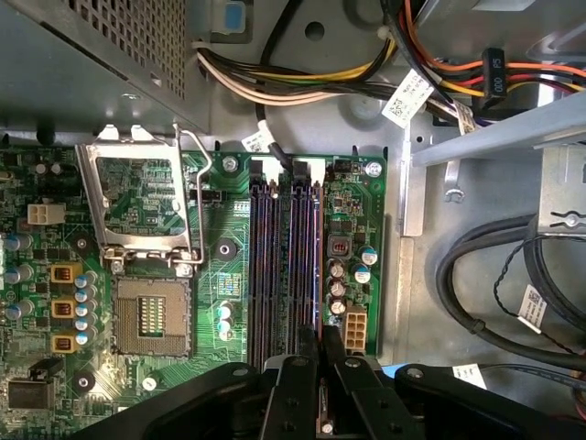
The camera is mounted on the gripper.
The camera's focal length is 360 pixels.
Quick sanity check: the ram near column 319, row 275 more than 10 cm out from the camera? yes
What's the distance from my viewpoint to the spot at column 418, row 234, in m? 0.19 m
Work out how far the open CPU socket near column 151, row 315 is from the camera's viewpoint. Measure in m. 0.19 m
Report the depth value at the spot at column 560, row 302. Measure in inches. 7 in
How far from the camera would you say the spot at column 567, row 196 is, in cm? 14 cm
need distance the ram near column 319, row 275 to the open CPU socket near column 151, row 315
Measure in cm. 9 cm
